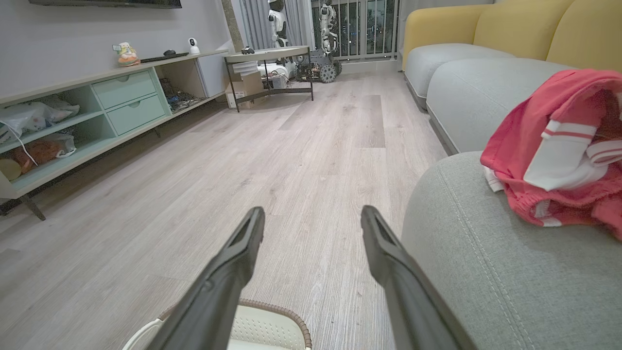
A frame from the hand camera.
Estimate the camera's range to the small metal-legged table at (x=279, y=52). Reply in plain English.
Its depth is about 2.20 m.

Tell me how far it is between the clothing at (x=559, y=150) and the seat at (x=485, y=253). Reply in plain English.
It's about 0.13 m.

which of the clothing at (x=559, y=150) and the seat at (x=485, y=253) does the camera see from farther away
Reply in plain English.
The seat is more distant.

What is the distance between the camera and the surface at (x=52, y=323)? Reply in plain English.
0.64 m from the camera.

